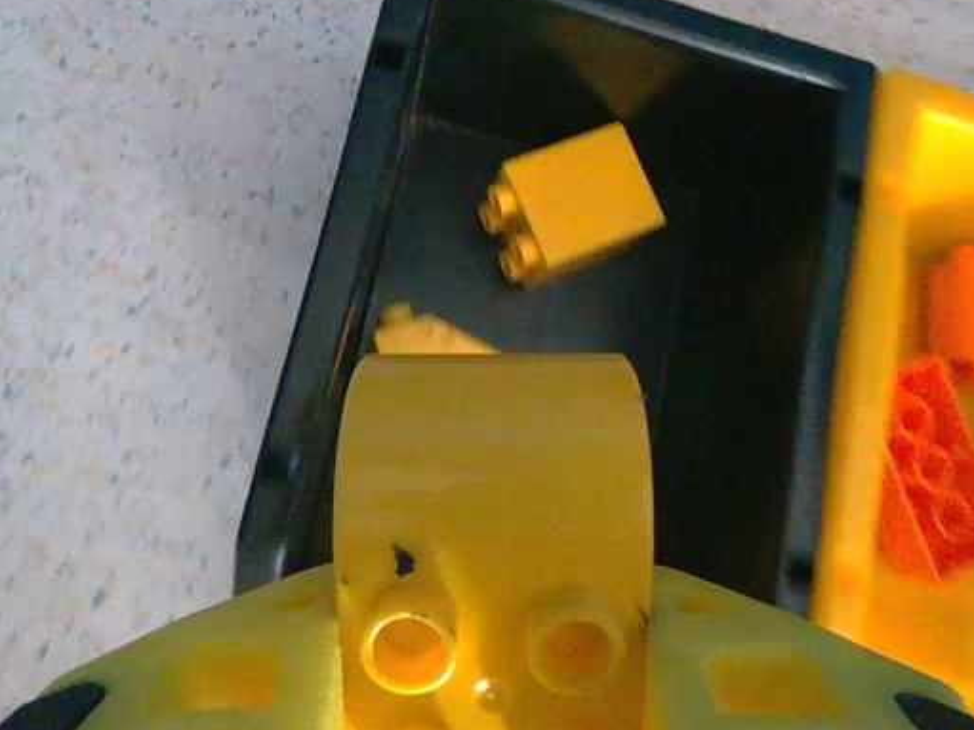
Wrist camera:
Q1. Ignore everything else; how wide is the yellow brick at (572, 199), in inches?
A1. 1.3 inches.

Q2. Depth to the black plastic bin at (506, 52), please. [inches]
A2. 7.5 inches.

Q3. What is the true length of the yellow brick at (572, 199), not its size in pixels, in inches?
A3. 1.9 inches.

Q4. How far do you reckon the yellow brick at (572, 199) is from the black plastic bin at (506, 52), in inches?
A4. 1.7 inches.

